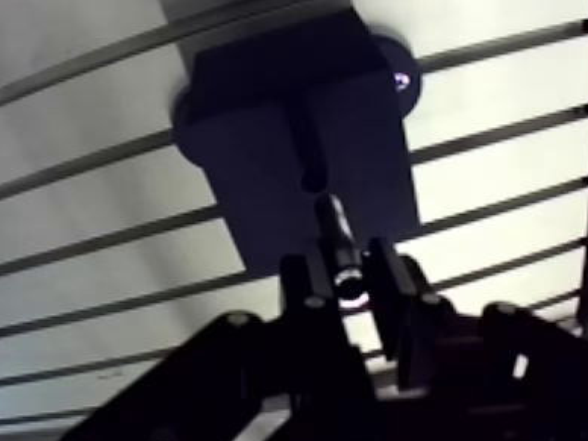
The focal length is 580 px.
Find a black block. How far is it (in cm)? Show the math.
Location: (256, 141)
Edge pixels: (201, 169), (403, 117)
Size in the image = sqrt((403 - 201)^2 + (169 - 117)^2) = 209 px
Actual size: about 7.5 cm
Depth = focal length * actual size / size in the image = 580 * 7.5 / 209 = 20.8 cm
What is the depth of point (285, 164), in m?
0.210
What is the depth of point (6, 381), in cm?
40.3
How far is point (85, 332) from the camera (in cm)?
36.4
